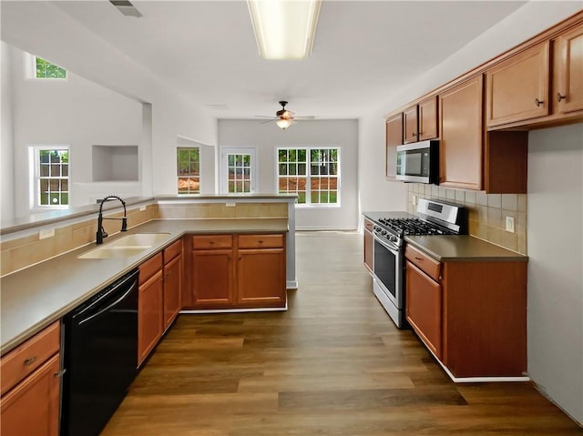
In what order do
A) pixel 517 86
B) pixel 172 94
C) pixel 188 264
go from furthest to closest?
1. pixel 172 94
2. pixel 188 264
3. pixel 517 86

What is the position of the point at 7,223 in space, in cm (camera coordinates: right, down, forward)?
(-171, 3, 234)

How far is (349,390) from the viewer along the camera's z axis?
252 cm

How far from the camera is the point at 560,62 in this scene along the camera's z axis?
1.88m

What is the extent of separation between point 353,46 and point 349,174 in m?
5.85

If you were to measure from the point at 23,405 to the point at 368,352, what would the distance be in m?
2.31

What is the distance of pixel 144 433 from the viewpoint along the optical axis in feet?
6.92

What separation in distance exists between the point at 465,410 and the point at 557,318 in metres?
0.77

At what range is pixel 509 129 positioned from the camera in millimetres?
2408

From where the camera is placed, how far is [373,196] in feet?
25.2

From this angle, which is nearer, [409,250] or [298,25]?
[298,25]

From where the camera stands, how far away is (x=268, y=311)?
3992mm

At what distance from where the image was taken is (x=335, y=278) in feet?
17.0

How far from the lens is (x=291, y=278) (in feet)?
15.9

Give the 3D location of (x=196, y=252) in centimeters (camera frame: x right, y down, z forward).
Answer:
(-94, 34, 385)

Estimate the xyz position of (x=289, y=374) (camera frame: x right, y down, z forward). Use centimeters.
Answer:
(-2, 110, 274)

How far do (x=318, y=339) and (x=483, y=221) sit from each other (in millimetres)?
1665

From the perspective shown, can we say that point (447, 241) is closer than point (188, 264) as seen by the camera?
Yes

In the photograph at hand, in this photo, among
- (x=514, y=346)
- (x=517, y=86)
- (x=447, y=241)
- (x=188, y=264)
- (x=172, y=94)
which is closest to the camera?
(x=517, y=86)

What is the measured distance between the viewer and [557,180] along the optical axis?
2.27 m

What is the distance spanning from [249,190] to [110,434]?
7.61 metres

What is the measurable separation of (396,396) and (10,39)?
3336mm

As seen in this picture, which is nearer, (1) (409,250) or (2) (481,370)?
(2) (481,370)
